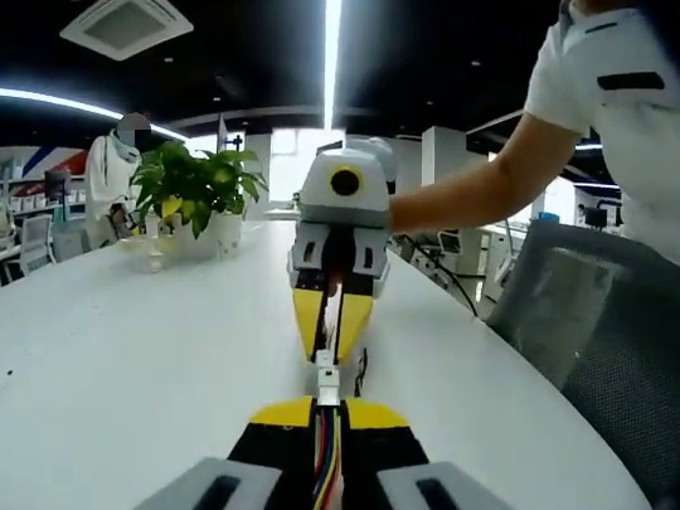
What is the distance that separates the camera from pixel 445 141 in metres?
4.64

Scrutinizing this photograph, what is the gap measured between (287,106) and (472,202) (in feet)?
16.75

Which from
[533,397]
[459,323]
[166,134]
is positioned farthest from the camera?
[166,134]

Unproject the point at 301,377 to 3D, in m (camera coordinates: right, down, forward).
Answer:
(-0.033, 0.105, 0.211)

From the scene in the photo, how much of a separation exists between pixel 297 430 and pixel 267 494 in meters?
0.04

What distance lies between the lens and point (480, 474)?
4.07 inches

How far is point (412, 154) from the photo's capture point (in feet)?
17.82

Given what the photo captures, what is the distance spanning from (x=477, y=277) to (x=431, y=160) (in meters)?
2.60

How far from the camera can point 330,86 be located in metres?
3.15

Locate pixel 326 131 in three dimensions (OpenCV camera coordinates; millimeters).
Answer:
(-270, -2704, 5368)

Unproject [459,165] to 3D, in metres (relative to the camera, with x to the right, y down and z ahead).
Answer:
(2.382, -1.824, 4.749)

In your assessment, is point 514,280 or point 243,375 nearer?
point 243,375

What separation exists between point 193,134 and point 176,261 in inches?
227.20

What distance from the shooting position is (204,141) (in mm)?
4976

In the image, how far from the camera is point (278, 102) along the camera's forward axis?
421.0 cm

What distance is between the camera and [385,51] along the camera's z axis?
8.124 ft

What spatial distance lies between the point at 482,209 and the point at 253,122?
592.6 cm

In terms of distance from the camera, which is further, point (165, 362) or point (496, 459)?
point (165, 362)

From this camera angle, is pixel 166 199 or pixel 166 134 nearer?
pixel 166 199

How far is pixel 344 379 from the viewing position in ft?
0.69

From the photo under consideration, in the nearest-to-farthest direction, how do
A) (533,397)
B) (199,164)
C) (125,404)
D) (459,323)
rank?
1. (125,404)
2. (533,397)
3. (459,323)
4. (199,164)

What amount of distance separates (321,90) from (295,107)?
90.9 centimetres

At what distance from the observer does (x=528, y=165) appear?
0.27 meters
